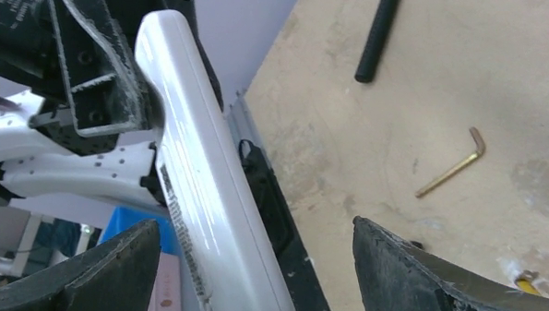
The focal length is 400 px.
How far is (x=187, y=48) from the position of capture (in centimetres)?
14.8

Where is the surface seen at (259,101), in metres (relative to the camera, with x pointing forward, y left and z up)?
(0.650, 0.025, 0.088)

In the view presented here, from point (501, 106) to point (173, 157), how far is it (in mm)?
230

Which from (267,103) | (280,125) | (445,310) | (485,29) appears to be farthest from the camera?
(267,103)

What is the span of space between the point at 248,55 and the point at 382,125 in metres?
0.405

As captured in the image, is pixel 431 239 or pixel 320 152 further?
pixel 320 152

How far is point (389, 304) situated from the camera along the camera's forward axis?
0.351ft

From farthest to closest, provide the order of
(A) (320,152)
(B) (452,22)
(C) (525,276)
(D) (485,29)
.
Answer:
(A) (320,152) > (B) (452,22) > (D) (485,29) > (C) (525,276)

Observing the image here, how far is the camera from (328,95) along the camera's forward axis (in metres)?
0.469

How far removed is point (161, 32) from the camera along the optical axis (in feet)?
0.488

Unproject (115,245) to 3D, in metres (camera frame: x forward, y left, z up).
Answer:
(0.105, 0.043, -0.024)

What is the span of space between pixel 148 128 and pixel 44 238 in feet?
4.245

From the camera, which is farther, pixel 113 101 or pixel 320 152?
pixel 320 152

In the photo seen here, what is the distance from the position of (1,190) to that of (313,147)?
386mm

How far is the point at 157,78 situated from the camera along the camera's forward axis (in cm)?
14.8

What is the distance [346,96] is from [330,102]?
28 millimetres

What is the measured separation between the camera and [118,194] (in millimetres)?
473

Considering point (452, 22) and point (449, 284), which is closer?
point (449, 284)

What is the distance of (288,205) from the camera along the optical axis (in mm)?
469

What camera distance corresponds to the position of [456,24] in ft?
1.091

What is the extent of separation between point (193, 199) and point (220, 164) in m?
0.015

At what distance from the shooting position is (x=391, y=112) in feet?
1.203

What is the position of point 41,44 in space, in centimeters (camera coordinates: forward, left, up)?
(25.8, 15.5, 7.3)
